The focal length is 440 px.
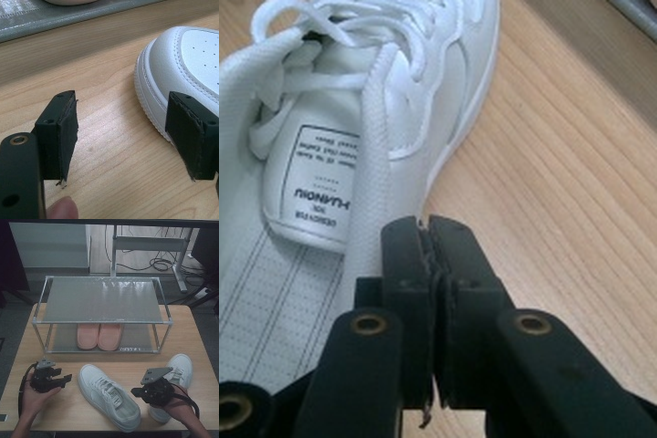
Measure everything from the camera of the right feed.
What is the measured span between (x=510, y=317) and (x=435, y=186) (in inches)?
6.16

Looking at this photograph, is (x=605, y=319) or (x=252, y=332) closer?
(x=252, y=332)

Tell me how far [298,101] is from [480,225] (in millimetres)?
103

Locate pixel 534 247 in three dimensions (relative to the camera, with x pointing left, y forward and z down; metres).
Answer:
(-0.045, 0.217, 0.014)

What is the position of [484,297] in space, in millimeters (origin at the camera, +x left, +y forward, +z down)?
(-8, 80, 14)

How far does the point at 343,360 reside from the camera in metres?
0.06

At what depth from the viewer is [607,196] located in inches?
9.08

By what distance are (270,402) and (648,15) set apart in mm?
299

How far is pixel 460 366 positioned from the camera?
0.08m

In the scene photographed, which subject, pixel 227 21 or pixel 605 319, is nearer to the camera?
pixel 605 319

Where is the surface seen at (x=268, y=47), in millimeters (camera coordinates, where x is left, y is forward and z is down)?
(56, 139, -57)

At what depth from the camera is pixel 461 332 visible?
3.11 inches

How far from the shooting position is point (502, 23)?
27.7 centimetres

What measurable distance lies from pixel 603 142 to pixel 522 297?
99 mm

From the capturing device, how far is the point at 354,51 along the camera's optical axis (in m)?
0.16

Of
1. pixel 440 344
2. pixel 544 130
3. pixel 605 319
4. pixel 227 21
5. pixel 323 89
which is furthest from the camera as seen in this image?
pixel 227 21

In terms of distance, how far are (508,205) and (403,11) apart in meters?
0.10

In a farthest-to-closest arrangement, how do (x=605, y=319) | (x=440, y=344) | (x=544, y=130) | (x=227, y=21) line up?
(x=227, y=21)
(x=544, y=130)
(x=605, y=319)
(x=440, y=344)

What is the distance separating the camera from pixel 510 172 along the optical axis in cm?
23.3

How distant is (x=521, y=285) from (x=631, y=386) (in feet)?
0.20

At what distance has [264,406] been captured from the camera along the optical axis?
54mm

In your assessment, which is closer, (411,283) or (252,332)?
(411,283)

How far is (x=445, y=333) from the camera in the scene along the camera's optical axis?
79mm
